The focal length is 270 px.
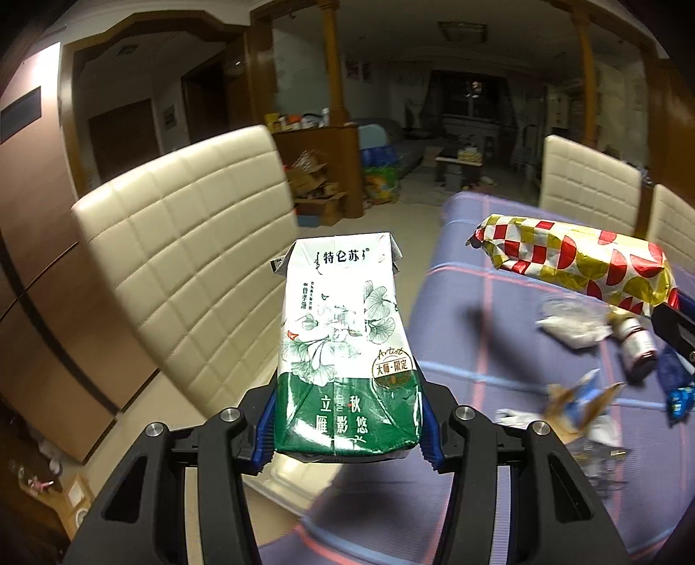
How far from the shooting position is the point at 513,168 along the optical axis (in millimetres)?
4235

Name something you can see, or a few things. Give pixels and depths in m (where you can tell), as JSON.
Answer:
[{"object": "small brown bottle", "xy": [637, 348]}, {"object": "blue wrapper", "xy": [678, 391]}, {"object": "cream padded chair", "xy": [191, 270], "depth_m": 0.348}]

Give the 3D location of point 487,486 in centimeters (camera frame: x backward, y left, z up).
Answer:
(-4.5, -3.3, -4.6)

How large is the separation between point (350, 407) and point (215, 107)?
3.715m

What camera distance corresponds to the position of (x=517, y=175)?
387.6cm

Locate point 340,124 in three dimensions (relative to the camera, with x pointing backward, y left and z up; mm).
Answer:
(-1920, 64, 1442)

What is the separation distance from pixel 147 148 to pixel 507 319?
14.346ft

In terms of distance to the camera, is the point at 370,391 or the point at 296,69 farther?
the point at 296,69

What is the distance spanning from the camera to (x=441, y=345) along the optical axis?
237 millimetres

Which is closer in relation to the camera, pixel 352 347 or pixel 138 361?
pixel 352 347

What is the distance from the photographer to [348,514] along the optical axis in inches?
5.08

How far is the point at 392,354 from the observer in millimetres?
93

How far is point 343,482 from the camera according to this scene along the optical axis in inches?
5.89

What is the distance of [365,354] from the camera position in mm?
94

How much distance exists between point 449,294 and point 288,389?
9.87 inches

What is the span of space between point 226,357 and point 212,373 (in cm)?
4.3

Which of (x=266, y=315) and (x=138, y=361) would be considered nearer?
(x=266, y=315)

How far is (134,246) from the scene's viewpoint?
0.831ft
